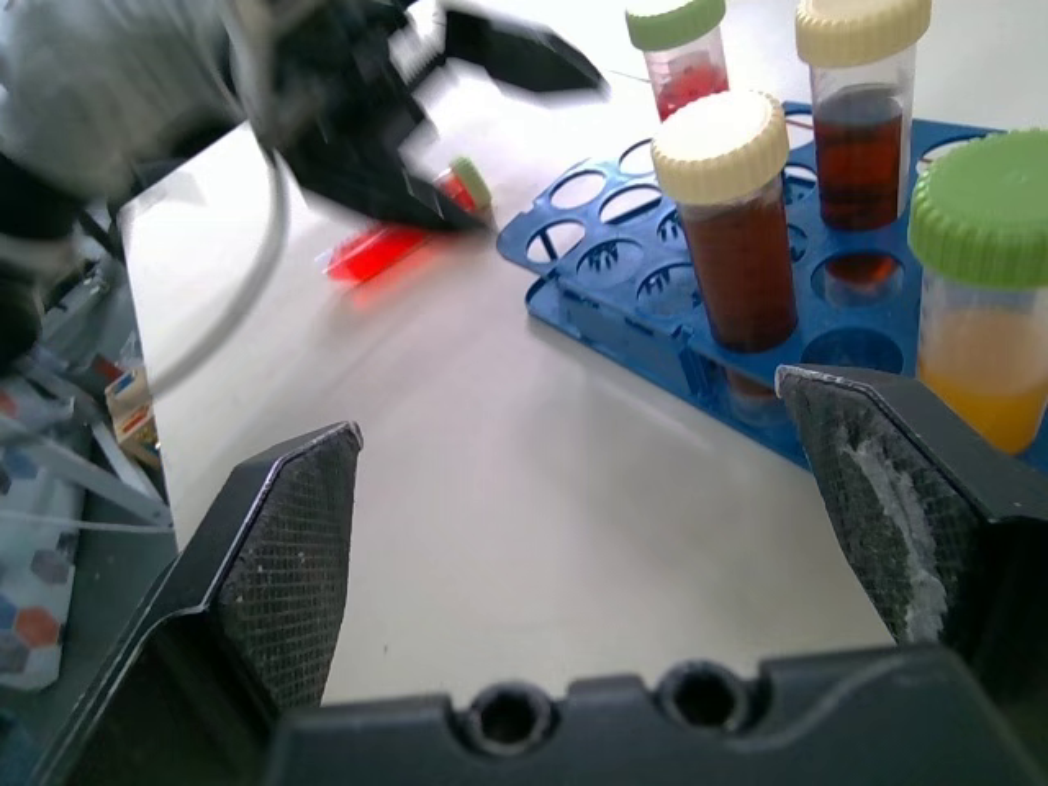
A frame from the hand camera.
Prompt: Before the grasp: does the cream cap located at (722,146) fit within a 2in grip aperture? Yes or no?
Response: Yes.

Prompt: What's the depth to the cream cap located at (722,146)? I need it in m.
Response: 0.161m.

